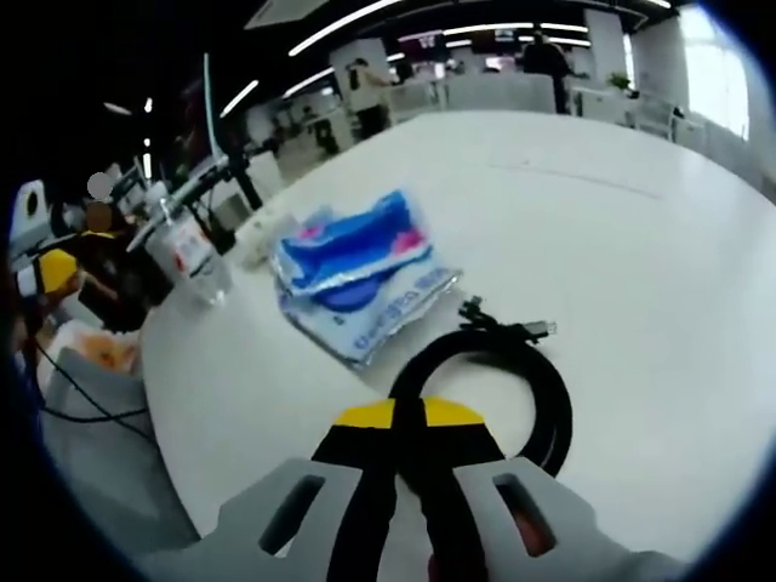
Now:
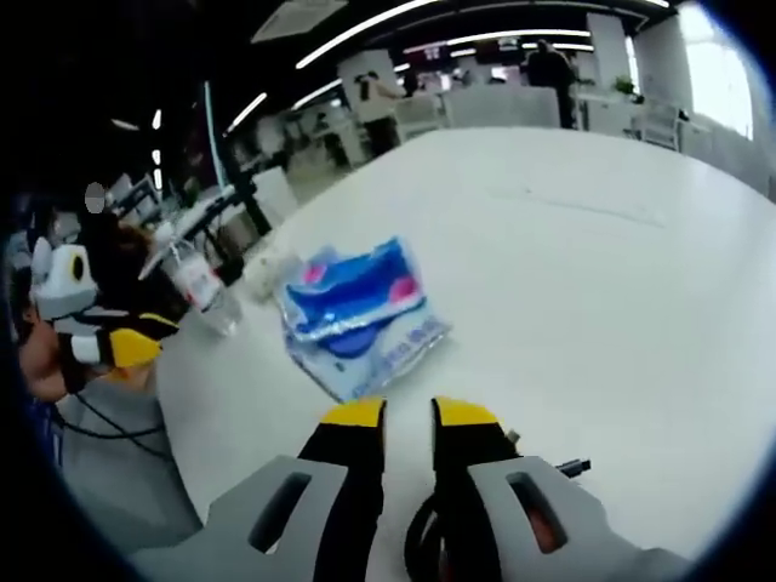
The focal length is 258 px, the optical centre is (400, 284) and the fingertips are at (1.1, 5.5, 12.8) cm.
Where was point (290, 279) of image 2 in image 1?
[286, 236]
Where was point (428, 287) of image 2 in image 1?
[434, 237]
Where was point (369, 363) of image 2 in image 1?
[372, 313]
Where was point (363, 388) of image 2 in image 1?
[366, 339]
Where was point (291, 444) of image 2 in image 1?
[284, 411]
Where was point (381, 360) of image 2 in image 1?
[386, 309]
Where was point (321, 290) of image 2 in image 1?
[320, 242]
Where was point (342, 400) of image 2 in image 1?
[342, 356]
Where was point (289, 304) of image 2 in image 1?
[284, 258]
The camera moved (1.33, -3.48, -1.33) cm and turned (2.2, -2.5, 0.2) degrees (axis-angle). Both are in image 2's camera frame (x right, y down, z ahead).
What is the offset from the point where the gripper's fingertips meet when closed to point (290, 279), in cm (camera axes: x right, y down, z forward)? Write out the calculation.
Same point in image 1: (286, 236)
Lens distortion: too large to triangulate
Estimated depth ≈ 30.6 cm
Right of the camera ≈ -14.0 cm
Down from the camera ≈ -0.6 cm
Offset = (right, down, depth) − fingertips = (-14.0, -0.6, 30.6) − (1.1, 5.5, 12.8) = (-15.1, -6.1, 17.8) cm
Between the fingers? no
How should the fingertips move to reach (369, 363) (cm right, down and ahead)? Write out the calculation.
Same point in image 1: (372, 313)
Lens distortion: too large to triangulate
Estimated depth ≈ 20.1 cm
Right of the camera ≈ -2.6 cm
Down from the camera ≈ 6.4 cm
Offset = (right, down, depth) − fingertips = (-2.6, 6.4, 20.1) − (1.1, 5.5, 12.8) = (-3.7, 0.9, 7.3) cm
Between the fingers? no
